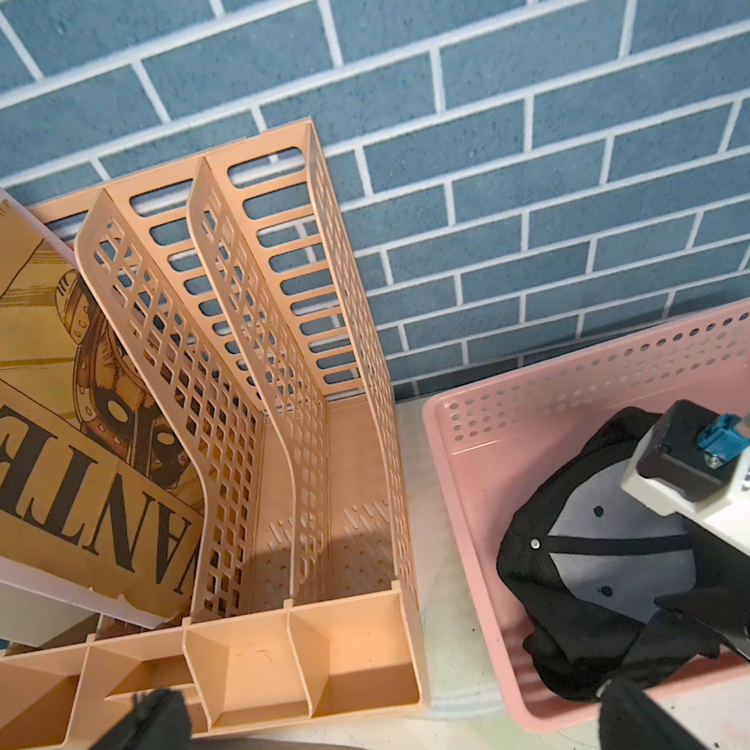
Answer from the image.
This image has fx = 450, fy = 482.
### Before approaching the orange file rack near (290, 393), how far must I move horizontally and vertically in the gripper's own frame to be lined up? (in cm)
The gripper should go 9.3 centimetres left and 6.9 centimetres down.

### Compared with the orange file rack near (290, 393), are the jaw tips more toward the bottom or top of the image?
The jaw tips are closer to the bottom edge than the orange file rack near (290, 393).

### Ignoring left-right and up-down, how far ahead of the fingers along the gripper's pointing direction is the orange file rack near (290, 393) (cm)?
32.6 centimetres in the pointing direction.

